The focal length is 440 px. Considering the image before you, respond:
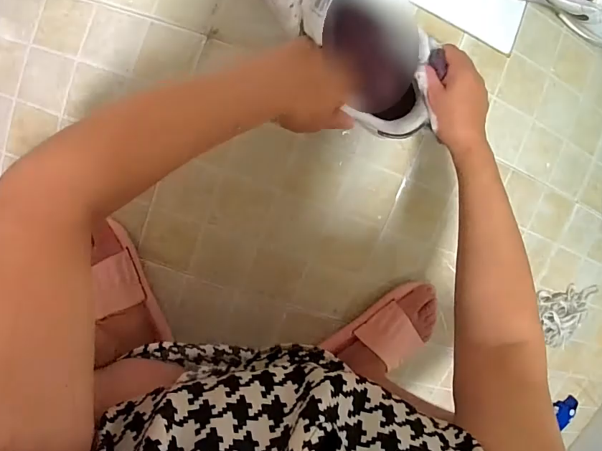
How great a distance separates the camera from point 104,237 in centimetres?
51.5

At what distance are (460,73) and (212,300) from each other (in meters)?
0.427

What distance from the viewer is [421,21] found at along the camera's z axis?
493 millimetres

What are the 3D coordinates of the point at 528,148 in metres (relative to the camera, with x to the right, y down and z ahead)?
(0.331, -0.108, 0.570)

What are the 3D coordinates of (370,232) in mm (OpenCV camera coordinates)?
(93, 10, 587)

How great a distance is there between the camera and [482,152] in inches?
15.92

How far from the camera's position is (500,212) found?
1.254 feet

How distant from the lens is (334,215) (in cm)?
57.4

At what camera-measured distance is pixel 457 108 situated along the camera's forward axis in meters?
0.411

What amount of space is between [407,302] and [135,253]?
1.213ft

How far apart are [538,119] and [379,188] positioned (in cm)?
26.4

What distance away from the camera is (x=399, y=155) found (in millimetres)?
562

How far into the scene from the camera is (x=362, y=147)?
553 mm

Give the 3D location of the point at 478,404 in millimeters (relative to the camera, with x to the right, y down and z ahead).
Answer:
(136, 139, 298)

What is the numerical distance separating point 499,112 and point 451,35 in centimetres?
12.7

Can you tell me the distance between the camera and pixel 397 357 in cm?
60.0
